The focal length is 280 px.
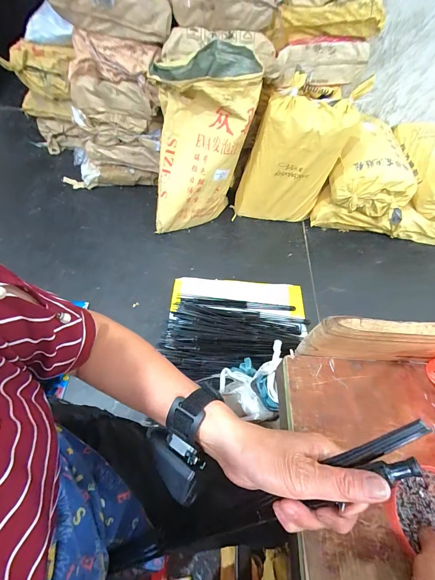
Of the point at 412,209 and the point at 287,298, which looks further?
the point at 412,209

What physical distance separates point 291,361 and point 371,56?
1535 mm

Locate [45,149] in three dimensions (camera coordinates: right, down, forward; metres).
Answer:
(-1.161, -0.947, 1.898)

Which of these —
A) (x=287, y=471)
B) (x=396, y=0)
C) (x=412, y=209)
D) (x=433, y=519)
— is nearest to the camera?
(x=287, y=471)

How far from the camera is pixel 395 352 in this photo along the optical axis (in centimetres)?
32.2

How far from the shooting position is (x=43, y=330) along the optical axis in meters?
0.244

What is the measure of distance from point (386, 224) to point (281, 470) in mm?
1556

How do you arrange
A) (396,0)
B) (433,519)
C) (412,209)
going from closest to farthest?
(433,519) < (396,0) < (412,209)

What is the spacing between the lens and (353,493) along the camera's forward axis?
20.4cm

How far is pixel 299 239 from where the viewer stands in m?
1.520

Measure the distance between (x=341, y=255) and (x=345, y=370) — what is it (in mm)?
1313

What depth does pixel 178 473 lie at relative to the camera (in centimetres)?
26.2

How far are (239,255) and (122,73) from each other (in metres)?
1.006

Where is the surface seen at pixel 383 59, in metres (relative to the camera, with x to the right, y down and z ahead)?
(0.739, -1.028, 1.257)

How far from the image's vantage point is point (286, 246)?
4.976 ft

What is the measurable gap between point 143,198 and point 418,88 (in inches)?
59.17

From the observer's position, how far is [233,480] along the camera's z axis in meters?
0.253

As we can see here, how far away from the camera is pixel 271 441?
0.241m

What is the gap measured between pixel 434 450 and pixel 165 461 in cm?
28.2

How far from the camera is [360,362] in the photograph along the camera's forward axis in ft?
1.150

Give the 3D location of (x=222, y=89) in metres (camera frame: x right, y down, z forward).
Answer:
(0.019, -0.776, 1.092)

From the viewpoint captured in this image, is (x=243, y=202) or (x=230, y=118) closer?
(x=230, y=118)
